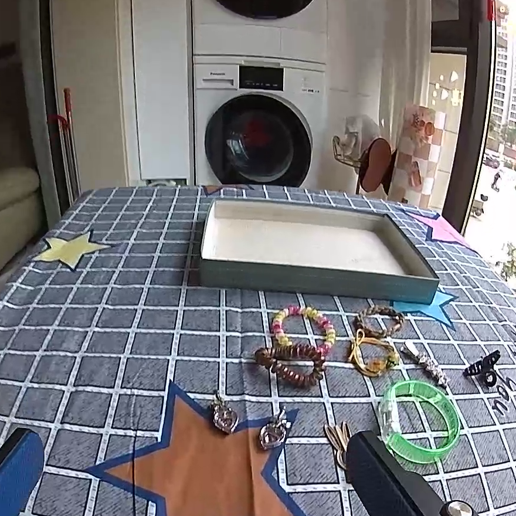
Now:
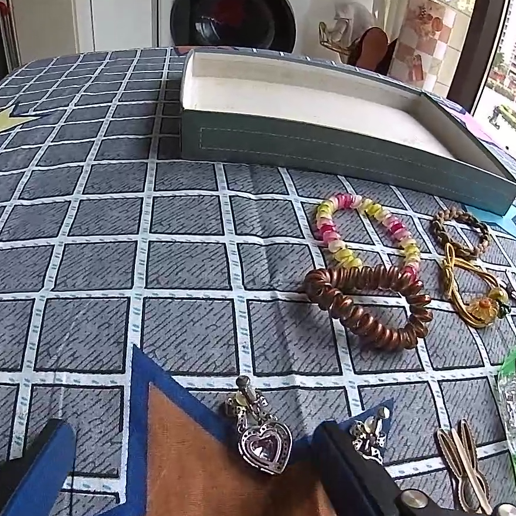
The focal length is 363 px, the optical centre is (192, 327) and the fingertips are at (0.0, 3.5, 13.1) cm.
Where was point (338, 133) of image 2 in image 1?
[300, 268]
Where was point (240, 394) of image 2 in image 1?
[217, 402]
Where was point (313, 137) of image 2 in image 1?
[284, 272]
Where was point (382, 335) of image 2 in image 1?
[294, 378]
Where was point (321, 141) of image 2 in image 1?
[289, 273]
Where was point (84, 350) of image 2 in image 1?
[146, 381]
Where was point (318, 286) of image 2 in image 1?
[261, 357]
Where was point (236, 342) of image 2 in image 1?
[218, 380]
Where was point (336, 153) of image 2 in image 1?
[298, 280]
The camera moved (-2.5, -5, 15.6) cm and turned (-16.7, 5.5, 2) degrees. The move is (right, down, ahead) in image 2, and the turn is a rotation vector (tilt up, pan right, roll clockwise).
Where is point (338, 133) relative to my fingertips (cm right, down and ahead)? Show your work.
In image 1: (300, 268)
Lens distortion: too large to triangulate
Depth ≈ 19.6 cm
Right of the camera ≈ 9.4 cm
Down from the camera ≈ -12.5 cm
Offset = (right, down, depth) - fingertips = (9.4, -12.5, 19.6) - (0.0, 3.5, 13.1) = (9.4, -16.0, 6.5) cm
Between the fingers? no
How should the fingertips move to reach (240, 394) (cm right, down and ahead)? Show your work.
In image 1: (217, 402)
Lens distortion: small
With the camera's turn undone = (217, 402) rotated by (16.7, -5.5, -2) degrees = (182, 295)
Disparity in y = 295 - 394 = -99 px
Pixels from centre = 295 - 327 = -32 px
Depth = (focal length × move down - pixels from centre × move ahead) / disparity = (363 × (-5) - (-32) × 15.6) / (-99) = (-1815 - (-499.2)) / (-99) = -1315.8 / (-99) = 13.3 cm
Right of the camera = (x - centre x) × depth / focal length = (240 - 192) × 13.3 / 363 = 1.8 cm
Down from the camera = (y - centre y) × depth / focal length = (394 - 327) × 13.3 / 363 = 2.5 cm
Offset = (right, down, depth) - fingertips = (1.8, 2.5, 13.3) - (0.0, 3.5, 13.1) = (1.8, -1.0, 0.2) cm
Between the fingers? yes
